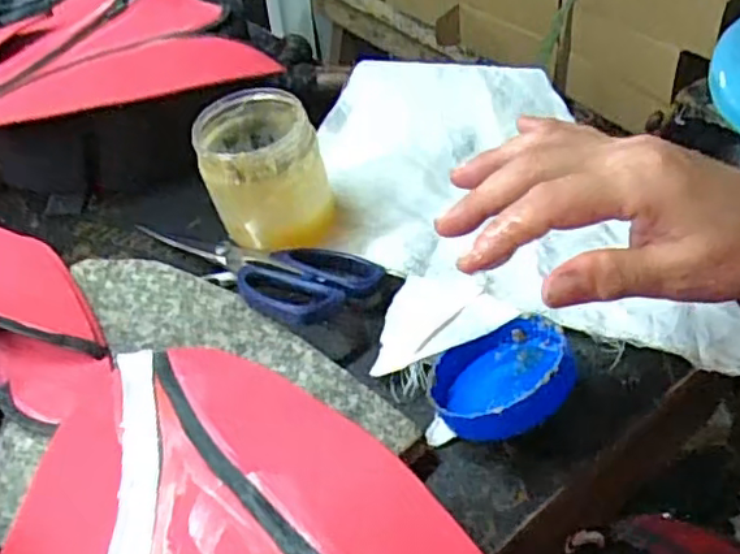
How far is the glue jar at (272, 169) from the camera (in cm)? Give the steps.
Opposite edges: (242, 90), (285, 248)
Actual size ≈ 10.6 cm
Apparent size = √((285 - 242)² + (248 - 90)²) = 164 px
Focal length ≈ 750 px
Depth = focal length · actual size / apparent size = 750 · 10.6 / 164 = 48.5 cm
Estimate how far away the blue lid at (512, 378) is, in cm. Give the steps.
Opposite edges: (436, 418), (574, 353)
Actual size ≈ 7.8 cm
Apparent size = √((574 - 436)² + (418 - 353)²) = 153 px
Depth = focal length · actual size / apparent size = 750 · 7.8 / 153 = 38.2 cm
